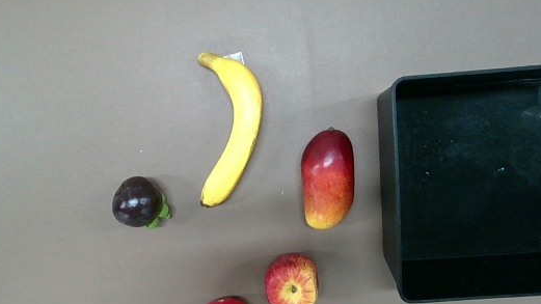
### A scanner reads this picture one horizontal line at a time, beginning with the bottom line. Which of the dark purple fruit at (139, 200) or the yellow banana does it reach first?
The dark purple fruit.

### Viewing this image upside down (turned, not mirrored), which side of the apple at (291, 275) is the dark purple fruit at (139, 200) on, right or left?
Right.

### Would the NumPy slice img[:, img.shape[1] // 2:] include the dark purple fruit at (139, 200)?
No.

